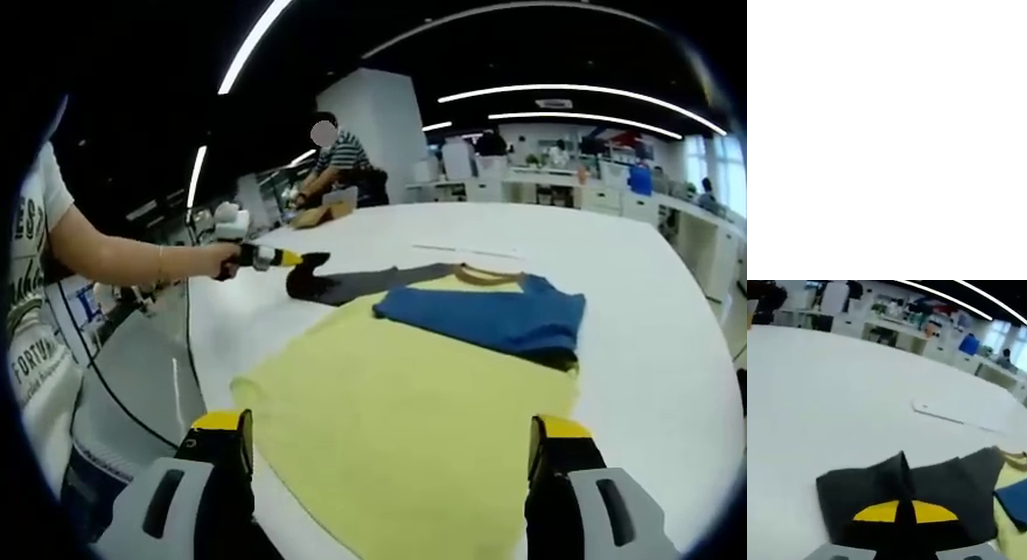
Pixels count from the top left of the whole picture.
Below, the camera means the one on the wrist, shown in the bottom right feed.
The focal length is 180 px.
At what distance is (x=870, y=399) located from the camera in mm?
382

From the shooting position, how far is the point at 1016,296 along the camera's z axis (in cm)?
288.8

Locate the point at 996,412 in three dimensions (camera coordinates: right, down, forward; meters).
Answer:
(0.375, -0.028, 0.553)

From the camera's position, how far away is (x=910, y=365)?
2.302 feet

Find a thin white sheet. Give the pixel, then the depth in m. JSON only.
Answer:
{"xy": [953, 413], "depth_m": 0.438}

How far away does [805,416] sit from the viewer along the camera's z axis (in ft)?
0.926

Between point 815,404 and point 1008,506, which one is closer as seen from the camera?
point 1008,506

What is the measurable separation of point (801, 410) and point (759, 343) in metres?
0.533

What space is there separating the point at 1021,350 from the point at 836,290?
483.0cm

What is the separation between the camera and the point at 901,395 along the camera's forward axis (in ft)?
1.455

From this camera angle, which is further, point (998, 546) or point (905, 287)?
point (905, 287)

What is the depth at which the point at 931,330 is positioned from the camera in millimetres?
2170

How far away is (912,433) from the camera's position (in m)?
0.322

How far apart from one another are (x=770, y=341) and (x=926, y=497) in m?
0.770

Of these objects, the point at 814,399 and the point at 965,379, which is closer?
the point at 814,399

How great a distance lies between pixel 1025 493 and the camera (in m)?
0.239

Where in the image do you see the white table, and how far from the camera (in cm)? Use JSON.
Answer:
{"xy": [749, 421], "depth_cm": 23.1}

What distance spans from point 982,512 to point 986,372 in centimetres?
359.1

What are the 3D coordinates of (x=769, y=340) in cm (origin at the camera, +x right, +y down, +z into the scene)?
(-49.8, -32.8, 59.6)
